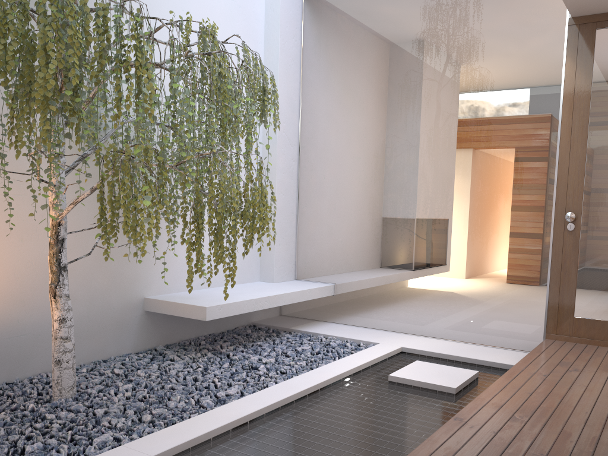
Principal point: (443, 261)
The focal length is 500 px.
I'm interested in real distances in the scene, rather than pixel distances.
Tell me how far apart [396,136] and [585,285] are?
6.95 ft

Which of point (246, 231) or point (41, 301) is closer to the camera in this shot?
point (246, 231)

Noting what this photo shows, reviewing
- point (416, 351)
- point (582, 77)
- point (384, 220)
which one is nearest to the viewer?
point (582, 77)

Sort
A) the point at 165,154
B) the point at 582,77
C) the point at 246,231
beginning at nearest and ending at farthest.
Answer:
the point at 165,154 < the point at 246,231 < the point at 582,77

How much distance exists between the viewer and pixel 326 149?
15.8 ft

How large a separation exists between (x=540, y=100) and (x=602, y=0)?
783 millimetres

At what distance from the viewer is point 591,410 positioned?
2.51 meters

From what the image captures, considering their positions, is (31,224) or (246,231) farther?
(31,224)

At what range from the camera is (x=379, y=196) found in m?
4.58

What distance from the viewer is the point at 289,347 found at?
407 cm

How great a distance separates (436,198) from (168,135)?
2.09 meters

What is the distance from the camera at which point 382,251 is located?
4.60 m

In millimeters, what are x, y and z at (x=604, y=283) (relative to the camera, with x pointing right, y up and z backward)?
(1211, -165, -3778)

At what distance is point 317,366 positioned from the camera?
12.0 ft

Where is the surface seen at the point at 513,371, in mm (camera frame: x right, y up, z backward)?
(443, -683, -3096)

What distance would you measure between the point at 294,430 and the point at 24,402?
1611 mm

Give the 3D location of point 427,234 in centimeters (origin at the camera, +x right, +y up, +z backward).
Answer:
(-15, 24, -439)

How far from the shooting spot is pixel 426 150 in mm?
4351

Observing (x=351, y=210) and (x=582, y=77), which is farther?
(x=351, y=210)

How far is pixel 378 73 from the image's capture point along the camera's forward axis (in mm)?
4508

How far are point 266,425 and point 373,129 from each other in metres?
2.84

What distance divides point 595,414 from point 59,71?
326cm

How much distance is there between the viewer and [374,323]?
469 cm
